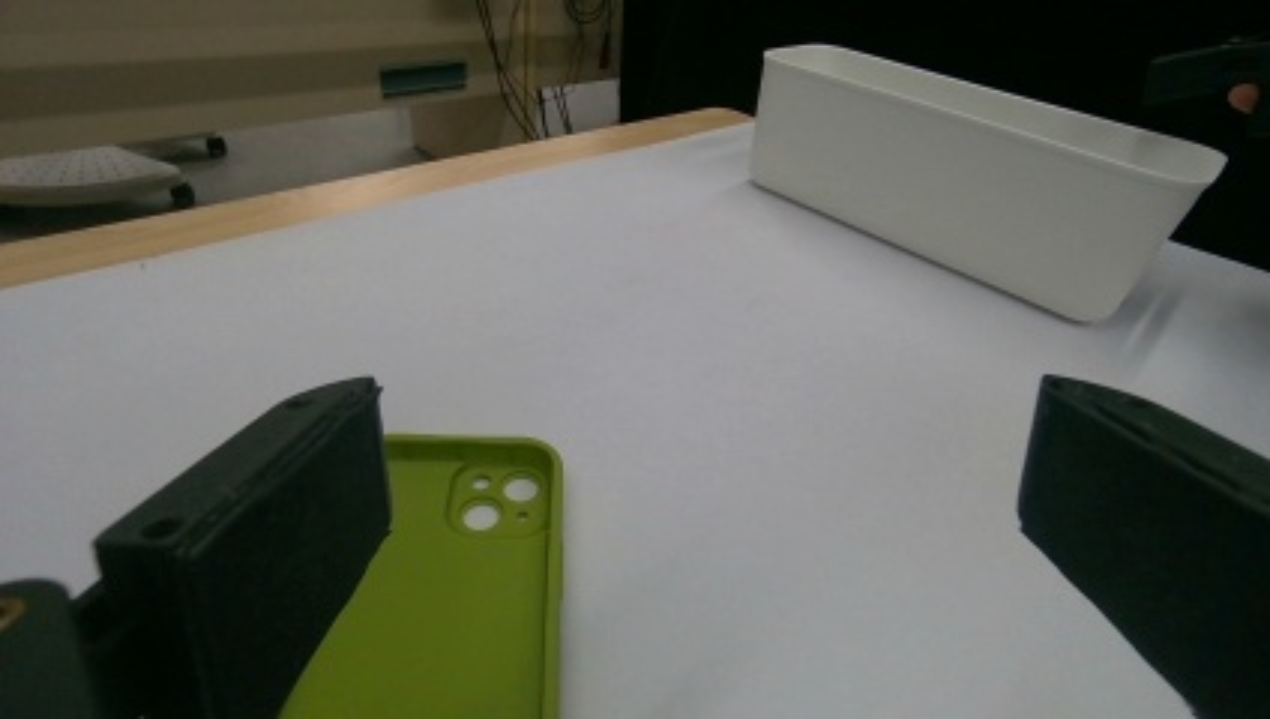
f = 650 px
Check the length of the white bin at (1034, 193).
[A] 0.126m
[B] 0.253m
B
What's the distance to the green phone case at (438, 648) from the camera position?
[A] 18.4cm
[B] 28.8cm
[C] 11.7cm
A
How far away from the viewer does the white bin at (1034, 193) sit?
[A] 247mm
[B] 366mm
B
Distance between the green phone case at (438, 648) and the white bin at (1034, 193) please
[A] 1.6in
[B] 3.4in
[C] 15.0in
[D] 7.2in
C
